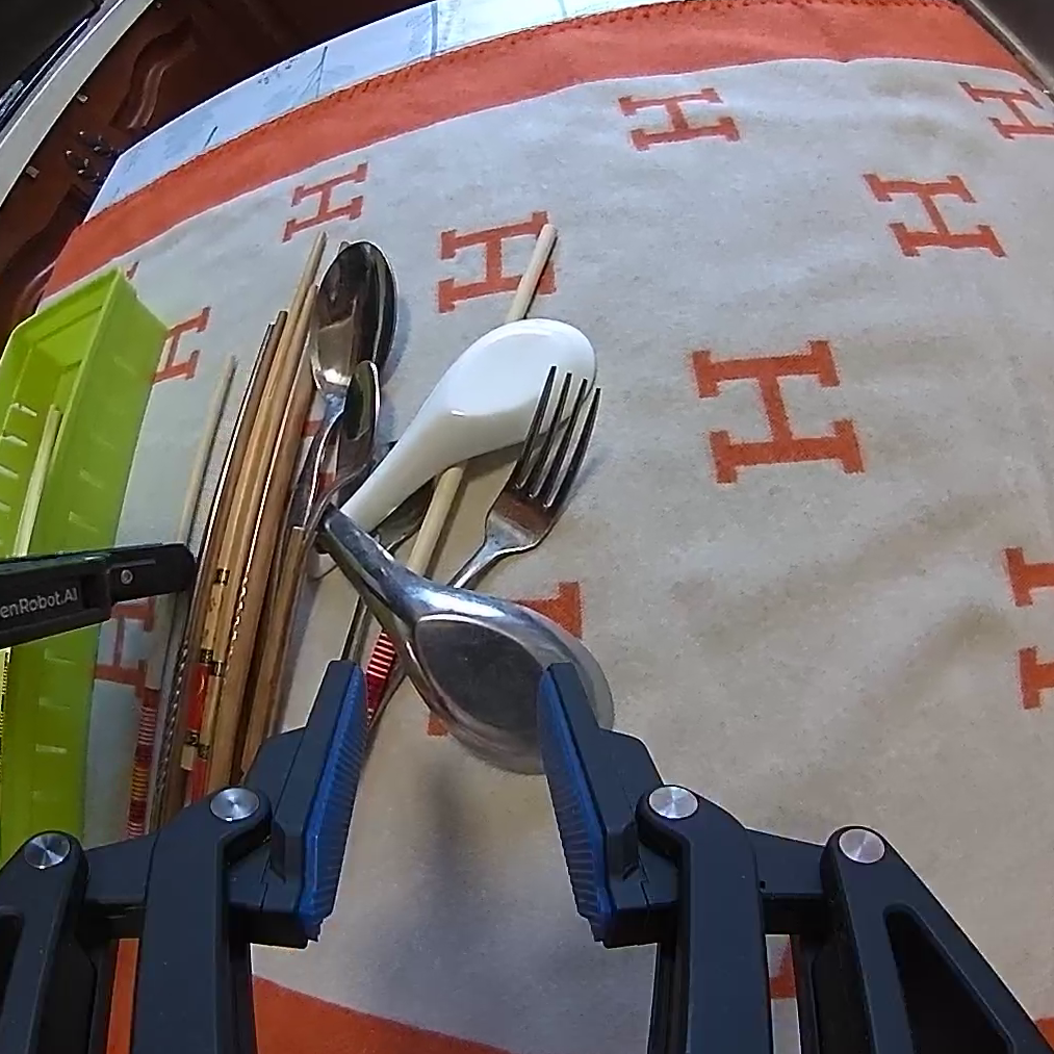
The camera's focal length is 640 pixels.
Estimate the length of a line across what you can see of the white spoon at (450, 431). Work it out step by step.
True size: about 9.6 cm
Edge pixels: (349, 516), (574, 328)
Size in pixels = sqrt((574 - 349)^2 + (516 - 328)^2) = 293 px
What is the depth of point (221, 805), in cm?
7.7
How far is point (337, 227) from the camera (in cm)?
27.6
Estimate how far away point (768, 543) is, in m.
0.160
